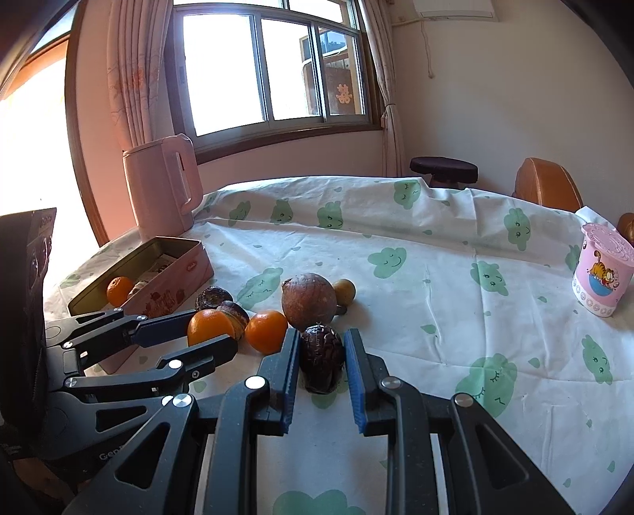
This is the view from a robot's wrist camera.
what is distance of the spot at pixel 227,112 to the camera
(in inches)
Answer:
Estimated at 44.2 inches.
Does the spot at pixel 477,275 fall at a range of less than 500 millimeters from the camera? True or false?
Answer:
true
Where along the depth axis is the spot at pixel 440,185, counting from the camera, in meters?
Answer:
Roughly 1.733 meters.
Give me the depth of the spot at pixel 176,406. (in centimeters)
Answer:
It's about 6.1 centimeters away.
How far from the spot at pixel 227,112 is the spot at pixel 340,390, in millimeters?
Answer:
It comes to 1514 millimeters.
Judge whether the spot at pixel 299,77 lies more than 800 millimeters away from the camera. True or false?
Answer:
true
